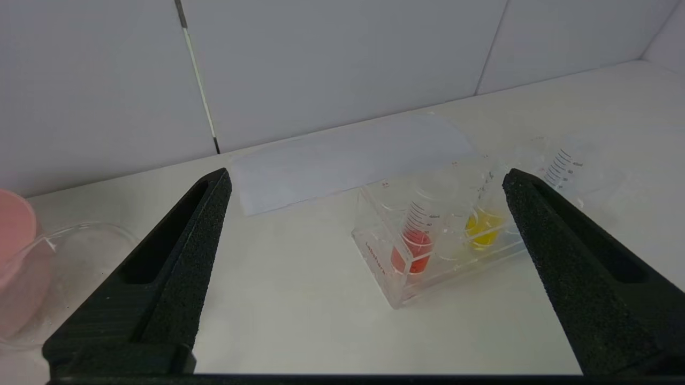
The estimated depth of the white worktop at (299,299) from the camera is 12.0 inches.
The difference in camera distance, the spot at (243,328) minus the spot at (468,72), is -8.9 inches.
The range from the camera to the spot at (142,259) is 3.2 inches.
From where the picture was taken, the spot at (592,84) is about 23.0 inches away.
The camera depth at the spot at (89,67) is 12.3 inches.
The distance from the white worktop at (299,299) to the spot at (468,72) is 16.2 inches.
